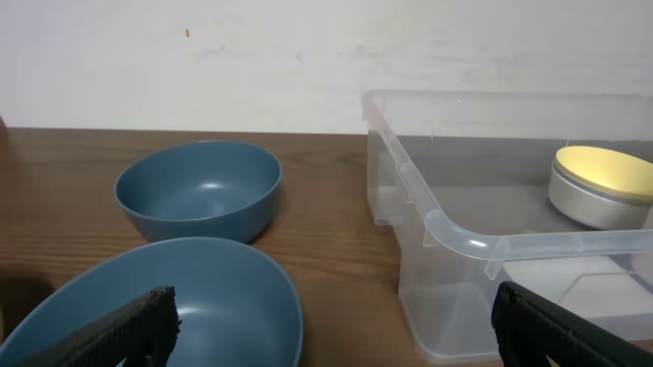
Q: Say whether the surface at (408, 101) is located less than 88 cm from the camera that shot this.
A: Yep.
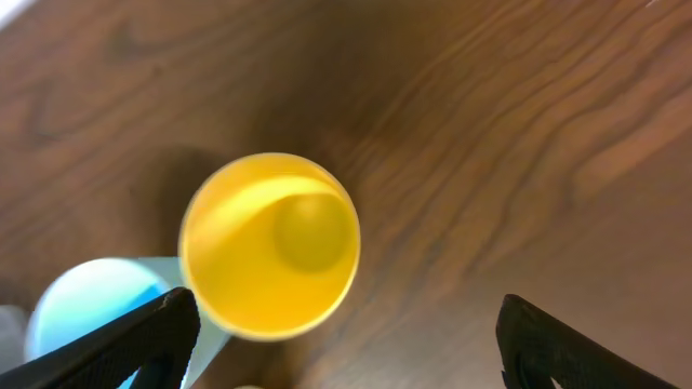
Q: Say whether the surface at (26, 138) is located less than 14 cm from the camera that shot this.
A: Nope.
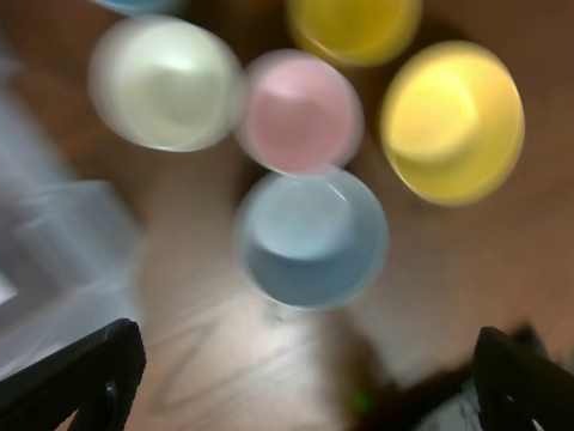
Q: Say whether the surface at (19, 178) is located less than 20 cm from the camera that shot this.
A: Nope.
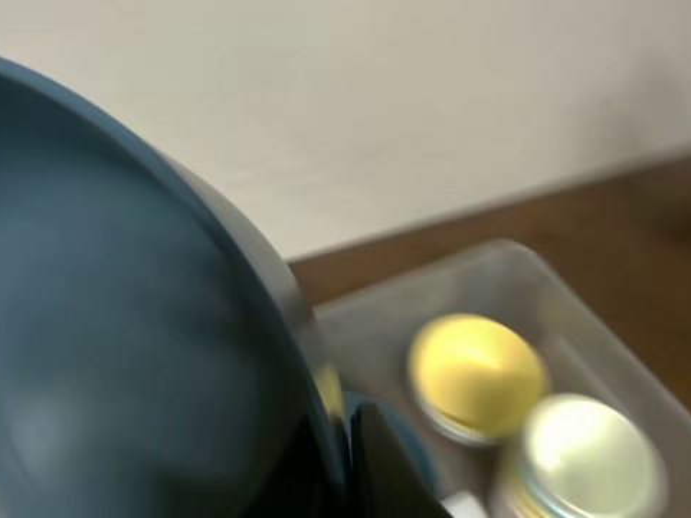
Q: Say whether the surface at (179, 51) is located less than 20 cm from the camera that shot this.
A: Nope.
